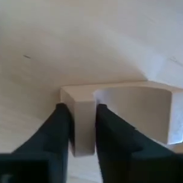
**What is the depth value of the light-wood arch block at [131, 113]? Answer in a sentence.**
The camera's distance to the light-wood arch block at [131, 113] comes out to 127 mm.

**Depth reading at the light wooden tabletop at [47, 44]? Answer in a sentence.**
From the look of it, the light wooden tabletop at [47, 44] is 105 mm from the camera.

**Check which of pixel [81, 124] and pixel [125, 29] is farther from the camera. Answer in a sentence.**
Of pixel [81, 124] and pixel [125, 29], the one with the larger depth is pixel [125, 29].

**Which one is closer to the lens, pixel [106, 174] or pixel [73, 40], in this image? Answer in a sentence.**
Weighing pixel [106, 174] against pixel [73, 40] for camera distance, the nearer is pixel [106, 174].

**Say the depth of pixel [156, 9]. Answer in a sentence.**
From the lens, pixel [156, 9] is about 127 mm away.

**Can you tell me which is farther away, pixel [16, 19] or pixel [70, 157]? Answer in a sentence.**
As for pixel [16, 19] and pixel [70, 157], the farther away is pixel [70, 157].

